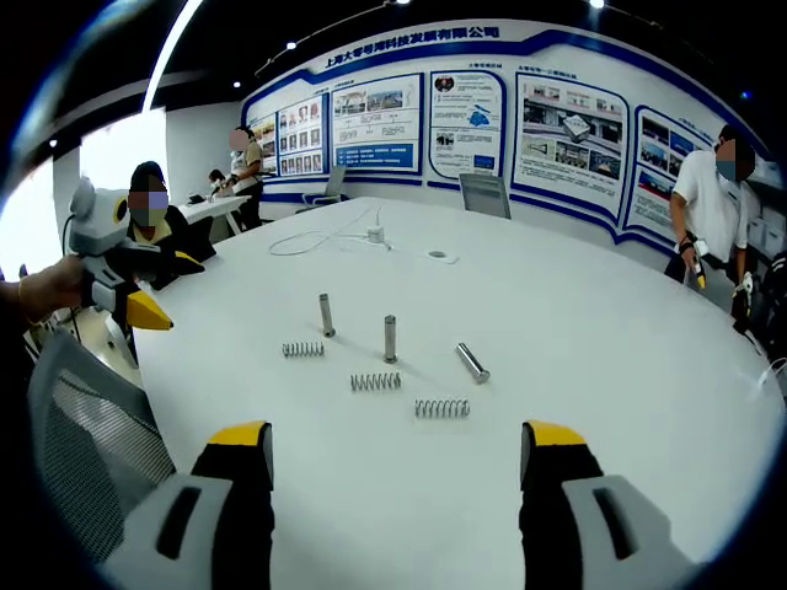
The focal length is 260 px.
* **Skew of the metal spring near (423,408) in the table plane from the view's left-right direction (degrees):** 4
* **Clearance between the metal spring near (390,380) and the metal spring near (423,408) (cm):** 3.0
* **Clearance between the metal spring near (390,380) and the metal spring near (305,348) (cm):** 6.0
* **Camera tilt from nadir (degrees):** 60
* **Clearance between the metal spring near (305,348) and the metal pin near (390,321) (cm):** 7.7
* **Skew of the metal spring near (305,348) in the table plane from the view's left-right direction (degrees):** 9
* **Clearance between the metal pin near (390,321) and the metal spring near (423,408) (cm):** 6.5
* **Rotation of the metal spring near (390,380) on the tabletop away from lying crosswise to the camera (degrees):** 9
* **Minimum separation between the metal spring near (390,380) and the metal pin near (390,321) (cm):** 1.8
